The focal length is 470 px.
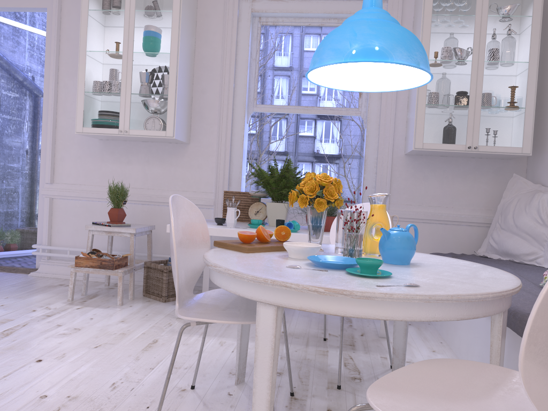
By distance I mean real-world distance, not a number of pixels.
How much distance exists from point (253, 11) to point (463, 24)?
1.68 m

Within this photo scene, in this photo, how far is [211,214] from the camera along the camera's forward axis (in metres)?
4.05

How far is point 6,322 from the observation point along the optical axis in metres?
2.82

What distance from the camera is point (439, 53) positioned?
3.42 m

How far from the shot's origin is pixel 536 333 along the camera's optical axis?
79cm

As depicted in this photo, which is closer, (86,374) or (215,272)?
(215,272)

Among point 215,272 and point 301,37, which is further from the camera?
point 301,37

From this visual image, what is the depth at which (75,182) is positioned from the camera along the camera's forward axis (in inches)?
165

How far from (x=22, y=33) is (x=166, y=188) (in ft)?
8.13

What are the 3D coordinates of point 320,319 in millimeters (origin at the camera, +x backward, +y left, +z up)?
(-3323, -324, -796)

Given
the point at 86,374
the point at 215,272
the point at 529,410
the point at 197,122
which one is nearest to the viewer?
the point at 529,410

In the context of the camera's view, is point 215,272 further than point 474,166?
No

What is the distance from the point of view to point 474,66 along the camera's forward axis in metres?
3.39

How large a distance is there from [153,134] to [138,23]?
0.87 metres

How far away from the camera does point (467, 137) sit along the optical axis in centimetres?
340

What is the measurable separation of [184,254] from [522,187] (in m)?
2.76

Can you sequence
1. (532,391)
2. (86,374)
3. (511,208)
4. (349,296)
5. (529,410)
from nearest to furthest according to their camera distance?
(532,391) → (529,410) → (349,296) → (86,374) → (511,208)

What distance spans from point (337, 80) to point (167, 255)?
2361mm

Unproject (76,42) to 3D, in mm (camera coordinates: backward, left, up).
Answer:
(-4162, 1734, 1429)

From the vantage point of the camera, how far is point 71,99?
418cm

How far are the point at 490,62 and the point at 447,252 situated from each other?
148 centimetres

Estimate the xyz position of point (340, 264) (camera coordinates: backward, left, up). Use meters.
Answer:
(-1.56, -0.22, -0.19)

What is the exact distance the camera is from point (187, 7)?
12.4ft
